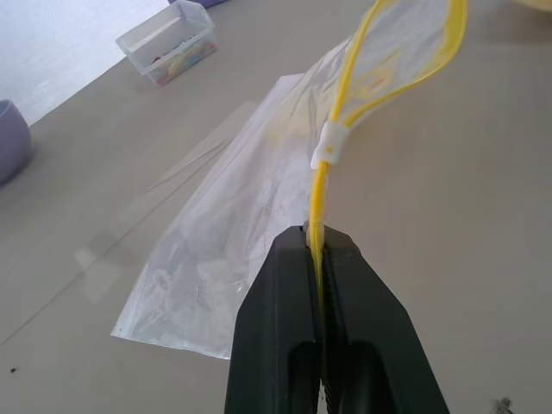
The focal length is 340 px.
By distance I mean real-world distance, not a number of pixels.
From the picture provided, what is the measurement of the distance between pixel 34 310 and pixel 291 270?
0.706 feet

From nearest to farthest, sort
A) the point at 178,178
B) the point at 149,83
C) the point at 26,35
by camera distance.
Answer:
the point at 178,178
the point at 149,83
the point at 26,35

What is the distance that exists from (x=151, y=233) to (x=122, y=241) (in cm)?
2.6

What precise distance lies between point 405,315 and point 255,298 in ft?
0.094

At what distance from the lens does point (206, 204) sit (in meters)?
0.203

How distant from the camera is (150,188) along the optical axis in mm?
251

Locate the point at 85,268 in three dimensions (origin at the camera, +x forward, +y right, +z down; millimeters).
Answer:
(218, -123, 38)

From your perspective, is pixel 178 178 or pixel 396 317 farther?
pixel 178 178

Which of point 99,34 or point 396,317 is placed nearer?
point 396,317

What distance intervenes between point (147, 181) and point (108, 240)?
5.4 cm

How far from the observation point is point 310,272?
0.072m

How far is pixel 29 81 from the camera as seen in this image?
0.665 m

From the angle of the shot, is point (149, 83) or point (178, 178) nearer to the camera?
point (178, 178)

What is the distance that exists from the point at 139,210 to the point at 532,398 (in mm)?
226

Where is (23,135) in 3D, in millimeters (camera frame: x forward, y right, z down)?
(405, -305, -90)

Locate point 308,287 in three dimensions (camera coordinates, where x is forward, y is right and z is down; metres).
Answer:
(0.067, 0.006, 0.015)

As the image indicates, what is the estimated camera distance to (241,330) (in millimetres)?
63

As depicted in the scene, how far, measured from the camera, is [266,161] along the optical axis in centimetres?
20.0

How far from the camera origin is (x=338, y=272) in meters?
0.072

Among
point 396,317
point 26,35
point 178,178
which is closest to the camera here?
point 396,317

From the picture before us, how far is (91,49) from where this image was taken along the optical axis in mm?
700

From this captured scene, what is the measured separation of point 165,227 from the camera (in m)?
0.208

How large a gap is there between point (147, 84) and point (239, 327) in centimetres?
43.6
